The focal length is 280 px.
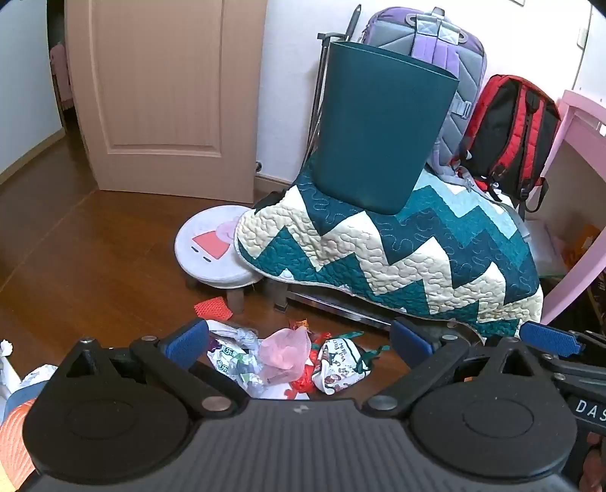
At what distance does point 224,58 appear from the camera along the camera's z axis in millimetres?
702

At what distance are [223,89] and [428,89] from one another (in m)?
0.679

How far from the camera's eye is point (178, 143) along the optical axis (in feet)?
3.068

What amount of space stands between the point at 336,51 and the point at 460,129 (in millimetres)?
439

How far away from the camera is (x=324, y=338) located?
726 millimetres

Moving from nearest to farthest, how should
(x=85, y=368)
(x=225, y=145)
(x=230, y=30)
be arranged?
(x=85, y=368) < (x=230, y=30) < (x=225, y=145)

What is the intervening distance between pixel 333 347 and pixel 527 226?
2.388 feet

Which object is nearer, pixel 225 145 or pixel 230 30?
pixel 230 30

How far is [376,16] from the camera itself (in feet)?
1.570

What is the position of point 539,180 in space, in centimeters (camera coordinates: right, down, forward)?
(73.1, -21.1, 61.4)

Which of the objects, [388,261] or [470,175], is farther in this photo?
[470,175]

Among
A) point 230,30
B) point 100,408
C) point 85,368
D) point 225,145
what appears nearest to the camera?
point 100,408

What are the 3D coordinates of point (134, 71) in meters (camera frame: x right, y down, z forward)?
(-0.573, -0.619, 0.710)

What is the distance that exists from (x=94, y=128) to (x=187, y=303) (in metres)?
0.839

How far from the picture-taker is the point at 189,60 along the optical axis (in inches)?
27.64

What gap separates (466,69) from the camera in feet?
1.589

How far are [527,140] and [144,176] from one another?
4.575ft

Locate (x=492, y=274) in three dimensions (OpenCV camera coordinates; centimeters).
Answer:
(38.2, 4.8, 46.9)

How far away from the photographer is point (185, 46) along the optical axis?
66.5 cm

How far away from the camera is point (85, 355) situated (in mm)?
71

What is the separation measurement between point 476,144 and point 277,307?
2.461ft

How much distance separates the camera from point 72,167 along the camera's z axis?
1232mm

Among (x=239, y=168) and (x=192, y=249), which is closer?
(x=192, y=249)
